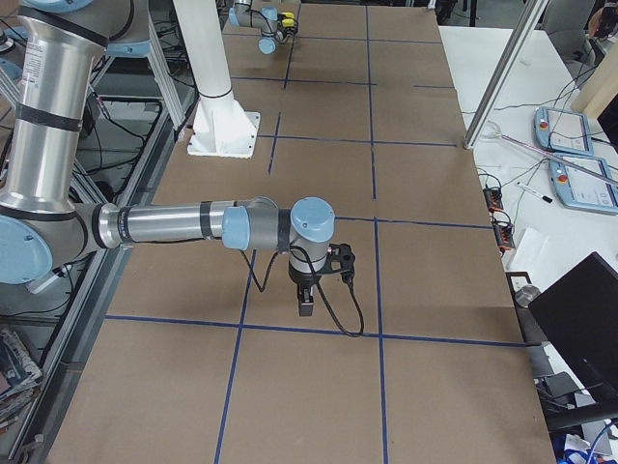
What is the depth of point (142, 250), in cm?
115.9
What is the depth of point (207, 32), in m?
1.09
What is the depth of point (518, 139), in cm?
162.8
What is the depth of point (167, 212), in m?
0.73
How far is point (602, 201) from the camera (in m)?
1.38
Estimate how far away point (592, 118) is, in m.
1.71
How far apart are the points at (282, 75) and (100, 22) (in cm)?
127.4
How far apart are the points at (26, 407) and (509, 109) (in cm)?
260.6
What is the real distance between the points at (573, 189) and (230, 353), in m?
1.43
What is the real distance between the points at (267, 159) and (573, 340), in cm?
110.7
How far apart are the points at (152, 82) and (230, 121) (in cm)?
29.5
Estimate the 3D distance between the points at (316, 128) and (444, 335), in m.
0.95
